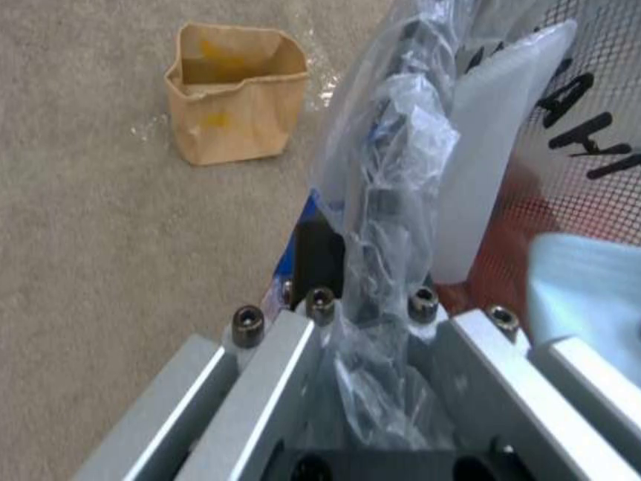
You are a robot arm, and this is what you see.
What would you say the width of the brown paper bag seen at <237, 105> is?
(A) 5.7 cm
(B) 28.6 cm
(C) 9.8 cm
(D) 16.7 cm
(D) 16.7 cm

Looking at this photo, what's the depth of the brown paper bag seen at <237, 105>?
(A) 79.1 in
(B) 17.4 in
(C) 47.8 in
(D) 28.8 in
(B) 17.4 in

